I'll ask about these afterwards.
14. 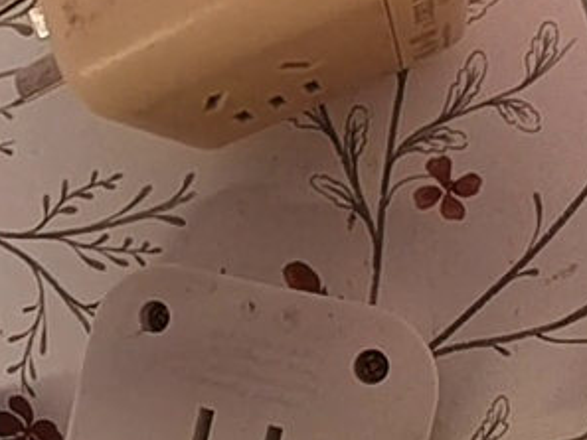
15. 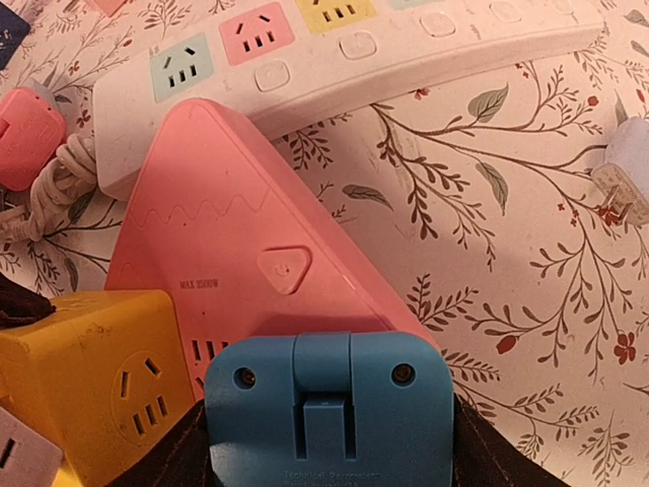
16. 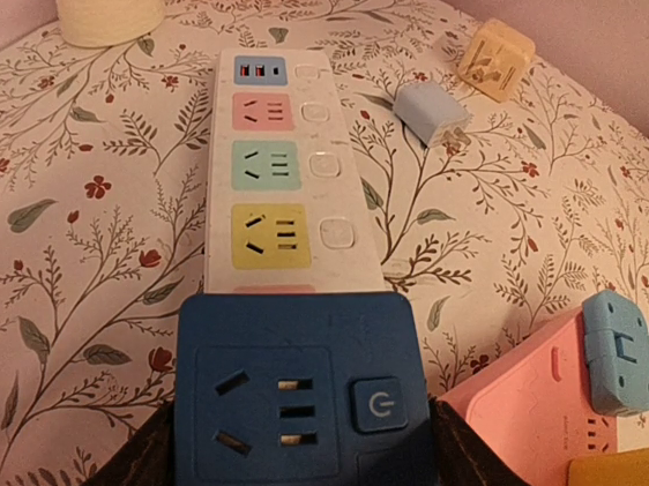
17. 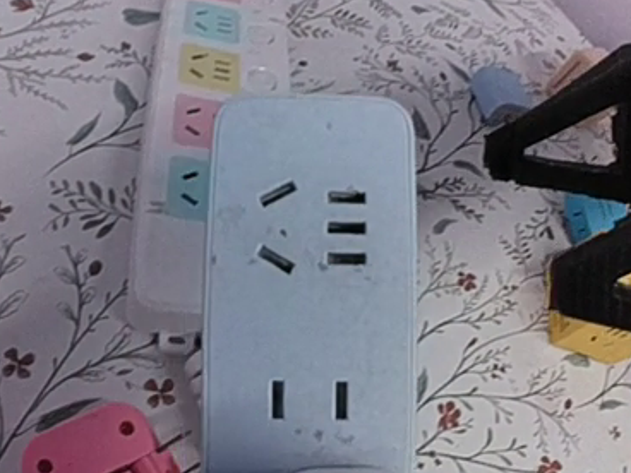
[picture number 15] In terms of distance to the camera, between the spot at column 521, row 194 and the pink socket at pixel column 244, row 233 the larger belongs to the spot at column 521, row 194.
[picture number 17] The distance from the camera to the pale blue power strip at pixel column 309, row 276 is 0.116 m.
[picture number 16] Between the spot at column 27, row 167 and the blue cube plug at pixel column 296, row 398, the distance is 0.230 m.
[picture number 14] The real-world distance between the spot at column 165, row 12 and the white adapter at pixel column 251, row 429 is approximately 0.072 m.
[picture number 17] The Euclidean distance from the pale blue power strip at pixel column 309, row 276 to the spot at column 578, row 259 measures 0.064 m.
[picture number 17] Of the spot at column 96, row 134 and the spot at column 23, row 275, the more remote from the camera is the spot at column 96, row 134.
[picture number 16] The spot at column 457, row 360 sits 0.191 m from the camera.
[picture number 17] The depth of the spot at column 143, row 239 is 0.239 m.
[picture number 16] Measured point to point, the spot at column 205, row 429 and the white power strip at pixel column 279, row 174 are 0.139 m apart.
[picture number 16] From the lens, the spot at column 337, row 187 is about 0.195 m away.
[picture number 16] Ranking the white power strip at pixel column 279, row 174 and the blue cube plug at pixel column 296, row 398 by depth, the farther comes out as the white power strip.
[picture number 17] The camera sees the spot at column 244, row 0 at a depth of 0.352 m.
